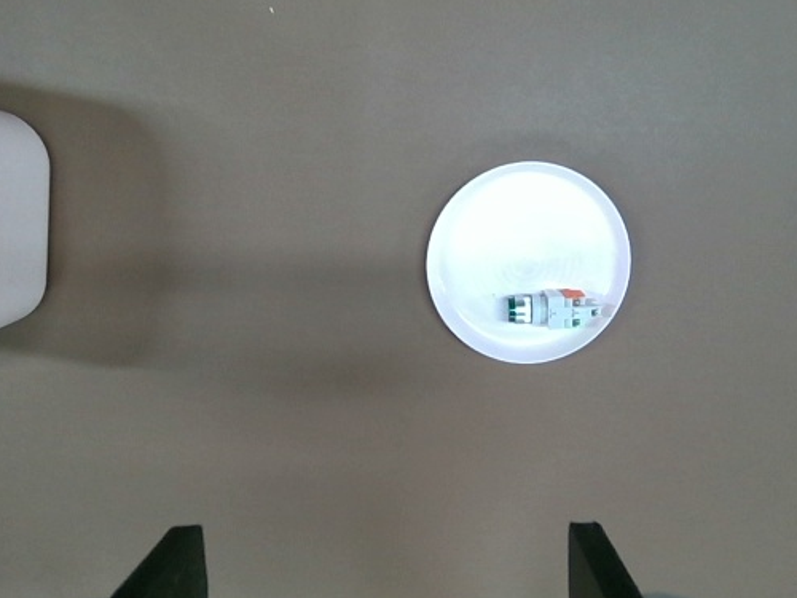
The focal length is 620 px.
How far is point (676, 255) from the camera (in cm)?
57.4
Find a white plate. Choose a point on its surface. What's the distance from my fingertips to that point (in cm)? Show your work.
Where the fingertips would meet: at (386, 533), depth ~ 16.4 cm
White plate: at (531, 227), depth ~ 56.9 cm
Ahead = object depth - fingertip depth = 56.9 - 16.4 = 40.5 cm
Right of the fingertips ~ 10.7 cm
Down from the fingertips ~ -13.5 cm
Total distance = sqrt(ahead**2 + right**2 + down**2) = sqrt(40.5**2 + 10.7**2 + (-13.5)**2) = 44.0 cm
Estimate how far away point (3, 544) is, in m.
0.661
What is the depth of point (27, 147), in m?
0.532
